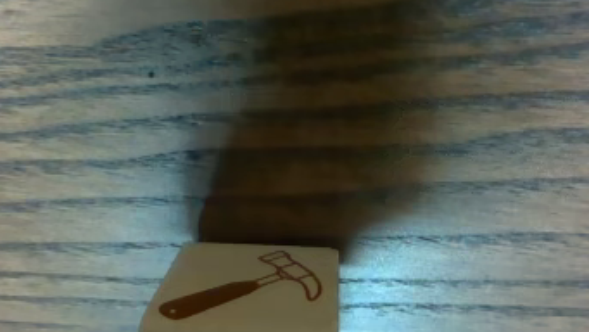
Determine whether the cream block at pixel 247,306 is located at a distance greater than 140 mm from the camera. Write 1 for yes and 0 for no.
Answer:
0
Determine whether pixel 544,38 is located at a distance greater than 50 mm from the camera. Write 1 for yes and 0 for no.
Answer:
1
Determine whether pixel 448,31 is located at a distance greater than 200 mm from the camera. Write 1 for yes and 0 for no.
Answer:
0
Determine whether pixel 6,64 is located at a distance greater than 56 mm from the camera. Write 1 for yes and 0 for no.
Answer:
1
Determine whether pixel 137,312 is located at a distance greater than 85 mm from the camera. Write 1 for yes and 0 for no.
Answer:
1
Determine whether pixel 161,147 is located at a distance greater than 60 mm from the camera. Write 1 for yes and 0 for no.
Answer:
1
